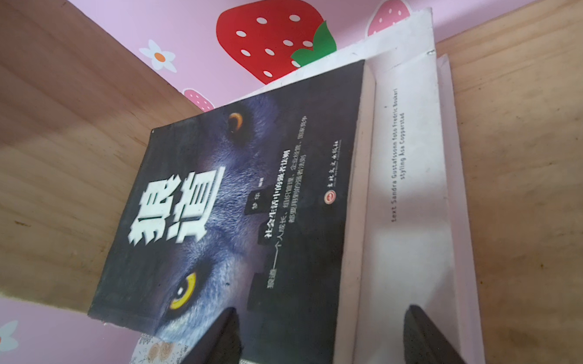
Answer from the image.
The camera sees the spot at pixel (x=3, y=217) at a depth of 21.1 centimetres.
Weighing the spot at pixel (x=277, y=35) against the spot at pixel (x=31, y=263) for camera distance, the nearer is the spot at pixel (x=31, y=263).
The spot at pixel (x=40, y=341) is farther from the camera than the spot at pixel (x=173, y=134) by 34.8 centimetres.
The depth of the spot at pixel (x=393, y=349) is 10.5 centimetres.
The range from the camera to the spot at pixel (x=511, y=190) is 13.3 centimetres.
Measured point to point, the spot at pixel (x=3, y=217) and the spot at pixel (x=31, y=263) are 3.3 centimetres apart.
